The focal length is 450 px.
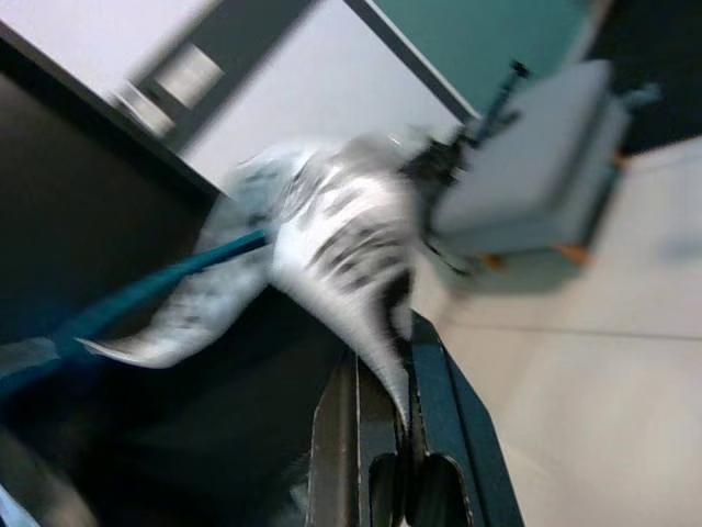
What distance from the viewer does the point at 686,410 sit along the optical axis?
826 mm

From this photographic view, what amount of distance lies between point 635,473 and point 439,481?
3.273 feet

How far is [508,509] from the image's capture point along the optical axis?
62 millimetres

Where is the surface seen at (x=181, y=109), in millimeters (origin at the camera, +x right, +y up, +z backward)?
(-418, 368, -1089)

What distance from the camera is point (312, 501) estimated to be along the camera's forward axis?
62mm

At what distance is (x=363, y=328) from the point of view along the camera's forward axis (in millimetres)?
79

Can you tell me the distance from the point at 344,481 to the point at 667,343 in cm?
105.1

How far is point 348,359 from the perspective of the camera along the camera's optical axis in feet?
0.245

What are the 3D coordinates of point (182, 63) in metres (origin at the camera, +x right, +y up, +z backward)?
(-0.417, 0.484, -1.094)

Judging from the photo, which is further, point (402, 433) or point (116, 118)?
point (116, 118)

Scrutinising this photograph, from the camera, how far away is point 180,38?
43.07 inches

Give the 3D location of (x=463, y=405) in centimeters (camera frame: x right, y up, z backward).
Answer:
(1.8, -2.4, -7.1)

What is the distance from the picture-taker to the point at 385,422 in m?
0.073

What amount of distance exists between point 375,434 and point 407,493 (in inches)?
0.41

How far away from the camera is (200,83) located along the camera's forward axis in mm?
1108

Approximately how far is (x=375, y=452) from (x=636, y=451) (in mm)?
1007

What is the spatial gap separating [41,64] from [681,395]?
1498mm

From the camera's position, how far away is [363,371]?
0.244 feet
